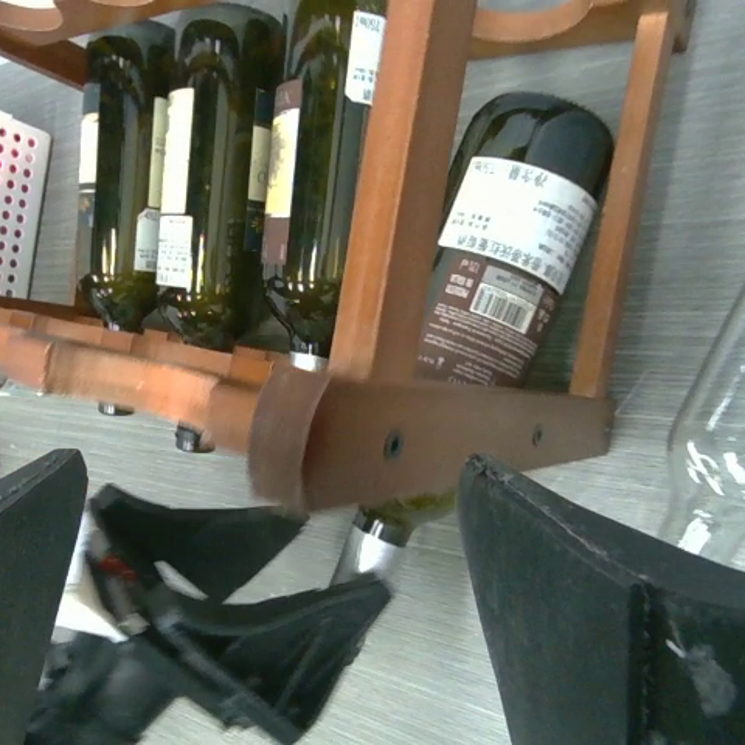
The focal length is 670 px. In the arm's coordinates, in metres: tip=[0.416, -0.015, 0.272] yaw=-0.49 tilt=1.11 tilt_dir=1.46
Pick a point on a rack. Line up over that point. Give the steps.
Rack: at (353, 435)
Where the gripper would land: (265, 462)
Offset right in the image ≈ 0.016 m
Offset up in the image ≈ 0.005 m
Image right, in the arm's axes = (cos(yaw), sin(yaw)) = (cos(-0.49), sin(-0.49)) = (0.882, -0.471)
Image up, in the arm's axes = (-sin(yaw), cos(yaw)) = (0.471, 0.882)
Move = offset right × image right + offset up × image up = 0.016 × (0.882, -0.471) + 0.005 × (0.471, 0.882) = (0.016, -0.003) m
New position = tip + move = (0.416, -0.015) + (0.016, -0.003) = (0.432, -0.018) m
Distance to move = √(0.016² + (-0.003)²) = 0.016 m
Already lined up (within 0.02 m)? 0.016 < 0.02, so yes
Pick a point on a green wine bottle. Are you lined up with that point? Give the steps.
Green wine bottle: at (129, 53)
Where the gripper would land: (265, 462)
Offset right in the image ≈ -0.255 m
Offset up in the image ≈ 0.281 m
Image right, in the arm's axes = (cos(yaw), sin(yaw)) = (cos(-0.49), sin(-0.49)) = (0.882, -0.471)
Image up, in the arm's axes = (-sin(yaw), cos(yaw)) = (0.471, 0.882)
Move = offset right × image right + offset up × image up = -0.255 × (0.882, -0.471) + 0.281 × (0.471, 0.882) = (-0.093, 0.368) m
New position = tip + move = (0.416, -0.015) + (-0.093, 0.368) = (0.323, 0.353) m
Distance to move = √((-0.093)² + 0.368²) = 0.380 m
Lined up (within 0.02 m)? 0.380 ≥ 0.02, so no
